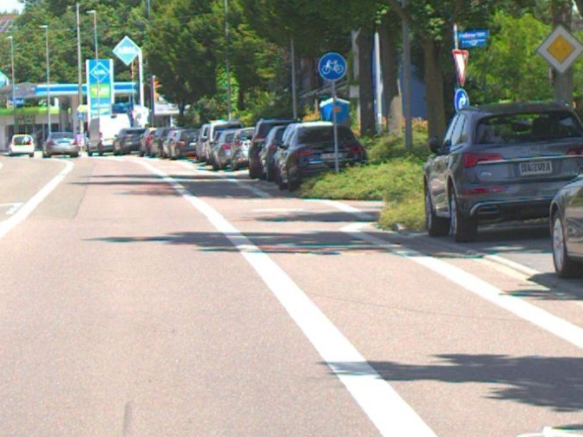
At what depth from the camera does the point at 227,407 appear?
1548cm

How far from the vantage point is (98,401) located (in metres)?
15.8

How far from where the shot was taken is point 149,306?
23.7 meters

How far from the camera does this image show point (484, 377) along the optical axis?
1720cm

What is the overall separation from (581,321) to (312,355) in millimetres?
3599

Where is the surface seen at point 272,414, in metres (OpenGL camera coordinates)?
(-0.10, -0.99, -15.22)

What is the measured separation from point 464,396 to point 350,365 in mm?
2040

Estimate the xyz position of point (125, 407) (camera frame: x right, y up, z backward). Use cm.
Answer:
(-87, -98, -1553)

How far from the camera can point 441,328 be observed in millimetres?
21134

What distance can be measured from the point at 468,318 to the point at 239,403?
254 inches

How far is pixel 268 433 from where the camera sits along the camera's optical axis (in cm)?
1420

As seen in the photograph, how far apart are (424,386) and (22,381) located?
2301 mm

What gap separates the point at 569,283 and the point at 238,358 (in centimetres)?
868

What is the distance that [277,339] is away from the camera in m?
20.2

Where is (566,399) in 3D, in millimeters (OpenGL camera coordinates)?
(1471, -960, -16024)

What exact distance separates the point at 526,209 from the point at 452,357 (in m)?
17.0

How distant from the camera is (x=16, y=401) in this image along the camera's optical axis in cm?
1576

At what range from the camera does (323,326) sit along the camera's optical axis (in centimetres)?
2146
